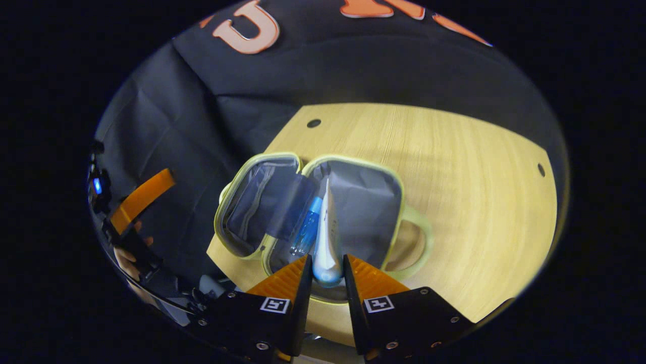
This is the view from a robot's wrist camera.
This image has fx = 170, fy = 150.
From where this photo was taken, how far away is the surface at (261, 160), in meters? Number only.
0.458
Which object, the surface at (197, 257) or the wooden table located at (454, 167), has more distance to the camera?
surface at (197, 257)
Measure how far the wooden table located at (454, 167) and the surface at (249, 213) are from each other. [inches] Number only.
21.2
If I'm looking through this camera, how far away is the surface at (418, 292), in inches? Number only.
2.4
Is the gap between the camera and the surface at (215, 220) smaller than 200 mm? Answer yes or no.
no
